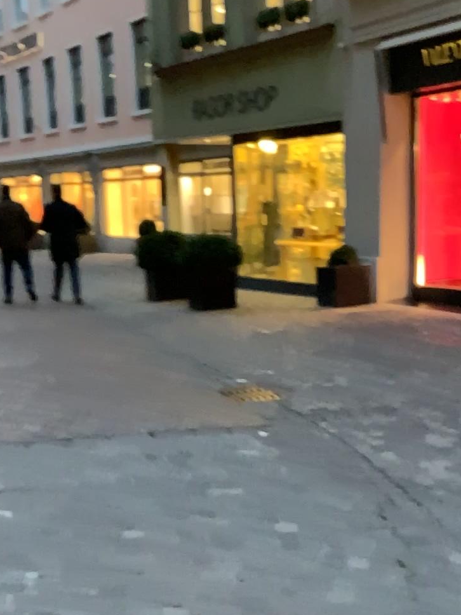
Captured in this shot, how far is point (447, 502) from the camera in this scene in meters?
4.39

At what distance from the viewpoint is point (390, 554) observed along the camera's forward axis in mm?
3764

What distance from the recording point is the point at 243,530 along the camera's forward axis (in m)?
4.05

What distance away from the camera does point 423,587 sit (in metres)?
3.43

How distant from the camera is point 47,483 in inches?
187

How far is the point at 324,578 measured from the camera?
3.52 metres

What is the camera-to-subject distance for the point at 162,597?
3.35 meters
